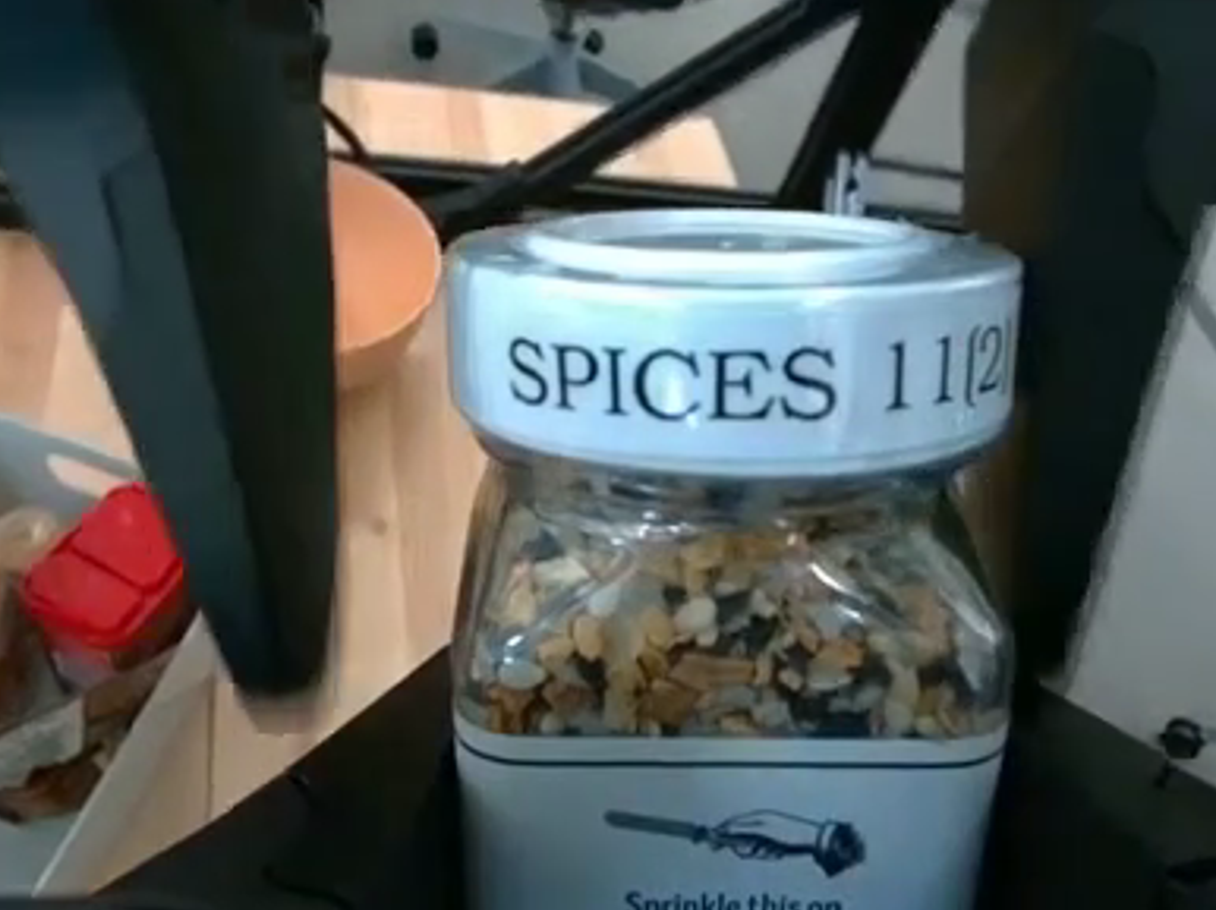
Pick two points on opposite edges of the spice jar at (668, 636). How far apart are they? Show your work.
Actual span ≈ 4.2 cm
Endpoints: (455, 636), (1009, 636)
Apparent span = 1009 - 455 = 554 px
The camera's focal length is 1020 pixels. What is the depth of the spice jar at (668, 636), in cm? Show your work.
Distance = focal length · actual span / apparent span = 1020 · 4.2 / 554 = 7.7 cm
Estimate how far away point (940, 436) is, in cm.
7.0
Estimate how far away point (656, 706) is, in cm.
7.4
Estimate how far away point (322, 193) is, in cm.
12.0
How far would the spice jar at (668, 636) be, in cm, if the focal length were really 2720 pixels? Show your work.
Distance = focal length · actual span / apparent span = 2720 · 4.2 / 554 = 20.6 cm
